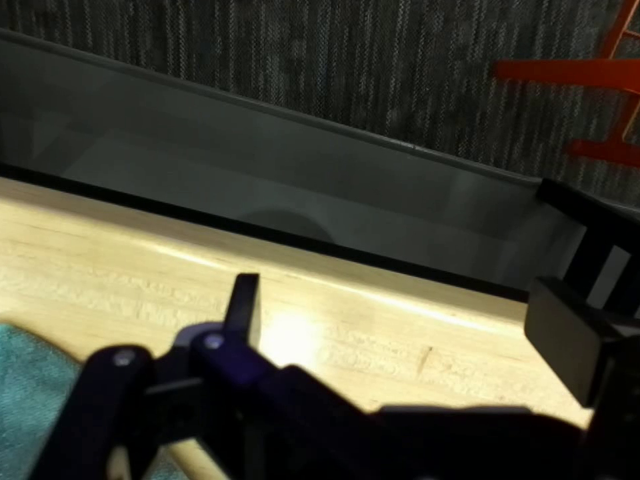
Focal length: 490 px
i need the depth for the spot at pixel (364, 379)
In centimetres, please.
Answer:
About 31.3 cm from the camera.
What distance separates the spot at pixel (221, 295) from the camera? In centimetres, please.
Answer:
I'd estimate 29.6 cm.
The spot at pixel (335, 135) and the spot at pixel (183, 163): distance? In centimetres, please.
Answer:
They're about 34.1 cm apart.
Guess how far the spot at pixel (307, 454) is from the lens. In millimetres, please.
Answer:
It's about 80 mm away.
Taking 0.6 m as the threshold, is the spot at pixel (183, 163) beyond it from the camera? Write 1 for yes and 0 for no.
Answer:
1
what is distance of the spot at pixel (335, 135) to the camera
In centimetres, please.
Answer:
It's 105.8 cm away.
